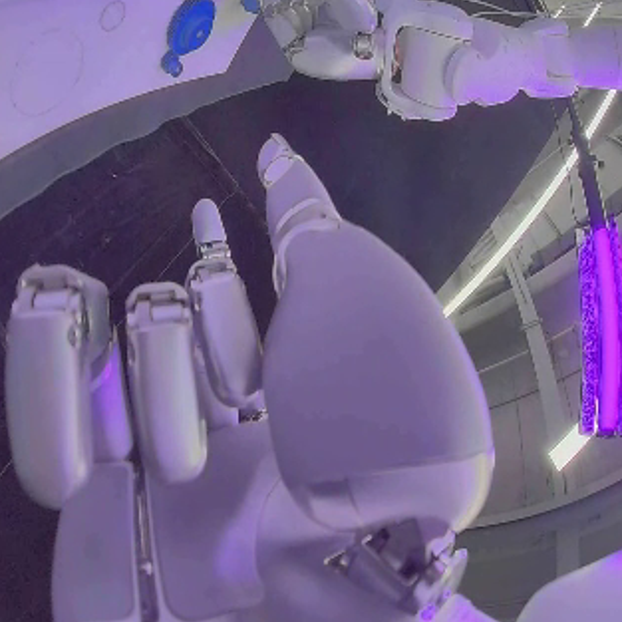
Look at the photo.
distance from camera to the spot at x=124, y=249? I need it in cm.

Around 62.0 cm.

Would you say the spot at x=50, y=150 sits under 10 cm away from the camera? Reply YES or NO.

NO

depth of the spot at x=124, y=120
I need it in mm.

The camera is 228 mm from the spot at x=124, y=120.

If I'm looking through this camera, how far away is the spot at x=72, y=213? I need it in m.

Around 0.500 m.

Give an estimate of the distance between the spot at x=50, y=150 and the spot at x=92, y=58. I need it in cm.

It's about 8.5 cm.

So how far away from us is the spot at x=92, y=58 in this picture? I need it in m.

Approximately 0.126 m.

